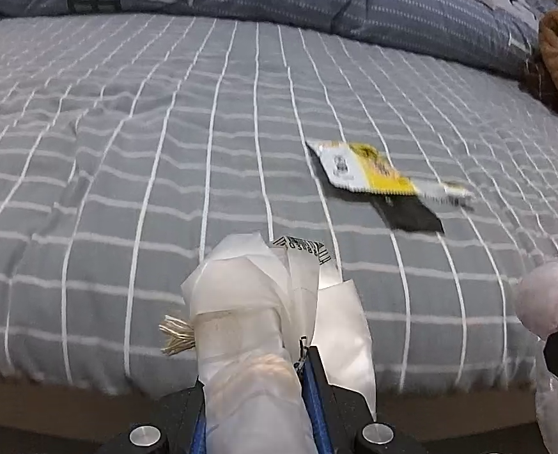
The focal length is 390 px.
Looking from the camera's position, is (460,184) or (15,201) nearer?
(15,201)

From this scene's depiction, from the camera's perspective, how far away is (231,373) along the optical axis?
9.1cm

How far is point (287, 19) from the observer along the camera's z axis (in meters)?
0.859

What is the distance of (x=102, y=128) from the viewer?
1.201 feet

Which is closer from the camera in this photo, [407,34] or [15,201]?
[15,201]

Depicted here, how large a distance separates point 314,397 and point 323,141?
0.355 m

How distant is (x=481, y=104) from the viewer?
0.695 metres

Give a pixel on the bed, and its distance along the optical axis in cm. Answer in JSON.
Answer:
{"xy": [70, 156], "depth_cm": 32.8}

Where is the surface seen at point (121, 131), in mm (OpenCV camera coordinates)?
(-156, -99, 365)

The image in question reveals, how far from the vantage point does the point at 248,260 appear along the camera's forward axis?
0.380 feet

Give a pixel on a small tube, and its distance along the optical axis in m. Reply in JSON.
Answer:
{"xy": [444, 191], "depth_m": 0.368}

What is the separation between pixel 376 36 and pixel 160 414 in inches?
39.27

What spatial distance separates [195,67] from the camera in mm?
552

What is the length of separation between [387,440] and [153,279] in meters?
0.206

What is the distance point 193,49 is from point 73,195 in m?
0.446

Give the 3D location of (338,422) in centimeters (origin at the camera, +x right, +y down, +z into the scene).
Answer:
(1.4, 4.3, 7.9)

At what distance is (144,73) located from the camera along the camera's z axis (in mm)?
500

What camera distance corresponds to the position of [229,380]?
0.090 metres

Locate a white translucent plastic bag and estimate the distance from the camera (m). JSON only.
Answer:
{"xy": [263, 335], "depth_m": 0.100}

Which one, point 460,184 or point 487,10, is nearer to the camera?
point 460,184
